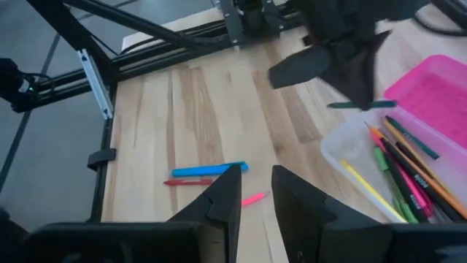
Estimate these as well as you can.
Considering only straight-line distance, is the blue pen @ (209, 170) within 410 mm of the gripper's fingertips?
yep

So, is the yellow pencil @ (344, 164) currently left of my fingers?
nope

